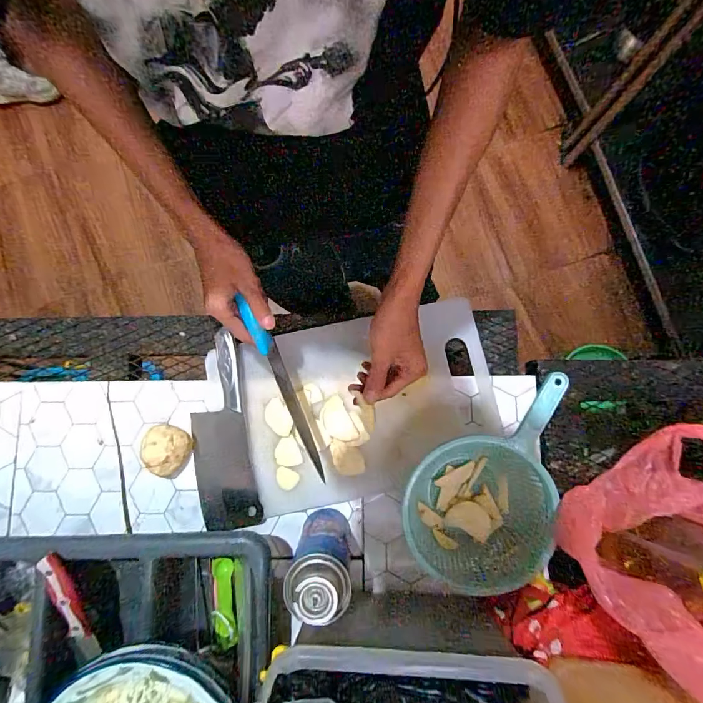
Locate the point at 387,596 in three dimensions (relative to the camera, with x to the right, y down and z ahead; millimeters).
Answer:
(47, 324, 503)

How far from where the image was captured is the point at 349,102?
0.34 m

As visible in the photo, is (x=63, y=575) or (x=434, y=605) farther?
(x=434, y=605)

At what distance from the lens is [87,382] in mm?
557

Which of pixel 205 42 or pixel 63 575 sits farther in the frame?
pixel 63 575

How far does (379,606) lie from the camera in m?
0.50

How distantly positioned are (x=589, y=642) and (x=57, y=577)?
601 mm

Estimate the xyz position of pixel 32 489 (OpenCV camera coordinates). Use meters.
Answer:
(-0.449, 0.195, 0.536)

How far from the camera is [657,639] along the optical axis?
286 millimetres

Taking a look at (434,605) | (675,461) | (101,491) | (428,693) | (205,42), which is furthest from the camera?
(101,491)

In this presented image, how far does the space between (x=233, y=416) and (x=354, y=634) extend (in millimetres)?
320

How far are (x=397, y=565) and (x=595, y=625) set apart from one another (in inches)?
9.23

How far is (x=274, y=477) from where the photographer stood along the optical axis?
1.749 feet

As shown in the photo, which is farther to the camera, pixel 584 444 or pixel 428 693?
pixel 584 444

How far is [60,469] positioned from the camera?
0.54 m

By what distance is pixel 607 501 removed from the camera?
41.1 centimetres

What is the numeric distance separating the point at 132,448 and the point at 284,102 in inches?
19.19

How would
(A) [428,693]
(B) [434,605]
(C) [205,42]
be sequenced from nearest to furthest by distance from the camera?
1. (C) [205,42]
2. (A) [428,693]
3. (B) [434,605]

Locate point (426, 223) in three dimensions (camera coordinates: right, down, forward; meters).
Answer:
(0.074, -0.126, 0.376)

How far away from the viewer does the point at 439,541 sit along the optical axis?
503 millimetres

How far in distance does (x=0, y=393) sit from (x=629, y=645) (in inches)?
34.09

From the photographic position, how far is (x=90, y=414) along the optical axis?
55.1 centimetres

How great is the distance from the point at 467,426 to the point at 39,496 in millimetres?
609
